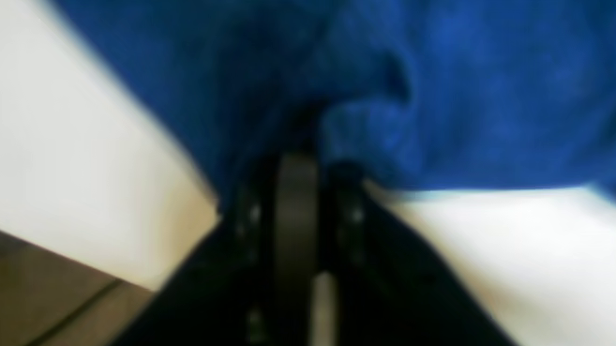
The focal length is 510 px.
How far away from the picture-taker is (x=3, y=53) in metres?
0.172

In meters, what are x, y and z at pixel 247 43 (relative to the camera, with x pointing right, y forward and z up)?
(-0.016, 0.140, 0.033)

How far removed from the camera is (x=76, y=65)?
6.50 inches

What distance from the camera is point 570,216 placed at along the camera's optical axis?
0.134 m

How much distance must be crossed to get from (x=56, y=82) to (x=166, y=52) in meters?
0.047

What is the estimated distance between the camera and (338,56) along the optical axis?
0.436 feet

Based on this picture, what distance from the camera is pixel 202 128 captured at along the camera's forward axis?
0.146 metres

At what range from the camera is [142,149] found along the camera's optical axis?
16.5 cm

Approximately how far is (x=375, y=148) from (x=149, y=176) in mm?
77

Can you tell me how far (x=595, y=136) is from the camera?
4.72 inches

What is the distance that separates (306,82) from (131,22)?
5.3 cm

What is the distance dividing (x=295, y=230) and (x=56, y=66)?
0.376 ft

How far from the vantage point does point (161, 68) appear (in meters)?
0.148

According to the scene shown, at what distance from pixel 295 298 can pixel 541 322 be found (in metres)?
0.084

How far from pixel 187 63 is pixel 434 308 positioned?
102 millimetres

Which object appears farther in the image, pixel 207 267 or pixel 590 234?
pixel 590 234

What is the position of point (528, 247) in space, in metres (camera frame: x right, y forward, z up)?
(0.060, 0.139, -0.020)

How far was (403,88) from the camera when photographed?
0.424 ft

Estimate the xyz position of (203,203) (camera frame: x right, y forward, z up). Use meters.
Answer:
(-0.033, 0.162, -0.010)

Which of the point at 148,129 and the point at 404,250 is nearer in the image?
the point at 404,250
